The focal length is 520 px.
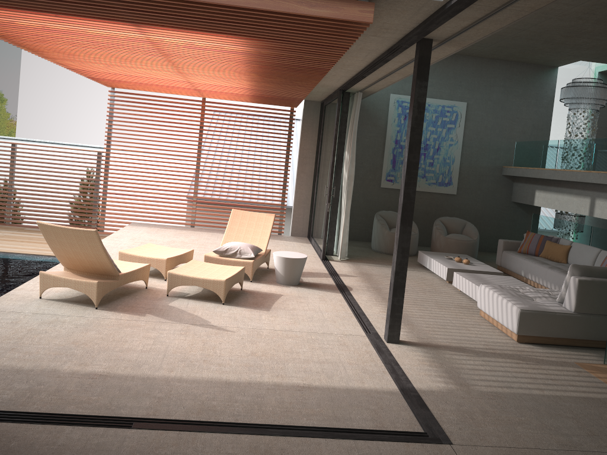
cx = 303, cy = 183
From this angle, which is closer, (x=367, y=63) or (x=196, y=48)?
(x=196, y=48)

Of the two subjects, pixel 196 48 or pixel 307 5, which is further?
pixel 196 48

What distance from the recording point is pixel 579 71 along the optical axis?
39.1ft

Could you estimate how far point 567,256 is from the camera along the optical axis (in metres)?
8.75

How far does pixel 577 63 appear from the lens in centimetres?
1178

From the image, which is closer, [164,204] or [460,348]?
[460,348]

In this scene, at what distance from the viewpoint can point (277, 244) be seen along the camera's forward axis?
1020 cm

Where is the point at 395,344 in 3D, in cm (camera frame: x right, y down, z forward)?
(89, 156, 508)

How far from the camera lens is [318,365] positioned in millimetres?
4411

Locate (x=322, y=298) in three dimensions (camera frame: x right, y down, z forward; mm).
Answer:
(234, 1440, 6570)

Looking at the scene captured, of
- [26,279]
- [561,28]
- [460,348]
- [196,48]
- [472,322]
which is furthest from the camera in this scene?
[561,28]

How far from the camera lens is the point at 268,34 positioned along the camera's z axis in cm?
459

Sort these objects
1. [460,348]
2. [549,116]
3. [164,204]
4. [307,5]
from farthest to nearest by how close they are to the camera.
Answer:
[164,204]
[549,116]
[460,348]
[307,5]

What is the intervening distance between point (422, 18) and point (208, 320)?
3503 millimetres

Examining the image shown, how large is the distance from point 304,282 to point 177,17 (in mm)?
4185

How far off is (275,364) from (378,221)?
6.33m

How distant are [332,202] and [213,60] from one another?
12.9 feet

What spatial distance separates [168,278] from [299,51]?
9.58ft

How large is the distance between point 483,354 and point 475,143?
7399mm

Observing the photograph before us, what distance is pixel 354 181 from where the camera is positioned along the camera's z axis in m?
11.5

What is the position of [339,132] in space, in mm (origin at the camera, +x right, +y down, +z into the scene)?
(650, -912, 9339)

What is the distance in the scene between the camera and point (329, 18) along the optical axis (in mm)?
3869

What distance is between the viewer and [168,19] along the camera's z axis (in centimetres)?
451
